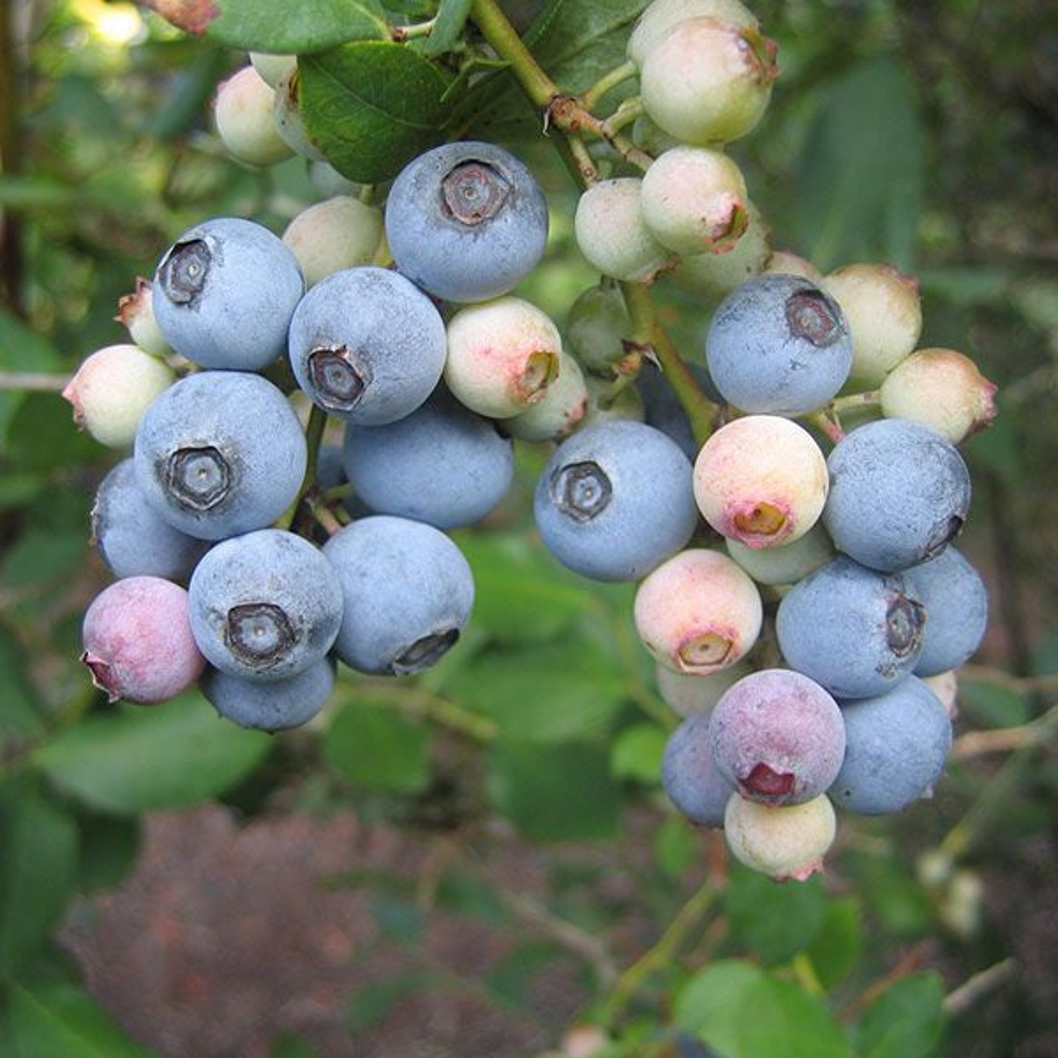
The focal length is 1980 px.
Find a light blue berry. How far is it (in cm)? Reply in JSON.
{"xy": [431, 464], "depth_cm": 19.6}
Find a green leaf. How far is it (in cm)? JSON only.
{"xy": [152, 757], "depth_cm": 32.3}
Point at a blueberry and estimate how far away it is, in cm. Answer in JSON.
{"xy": [221, 454], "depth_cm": 18.4}
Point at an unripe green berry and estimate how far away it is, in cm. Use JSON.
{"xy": [707, 80], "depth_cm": 18.2}
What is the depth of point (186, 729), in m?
0.322
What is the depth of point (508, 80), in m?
0.196
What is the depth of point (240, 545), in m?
0.186
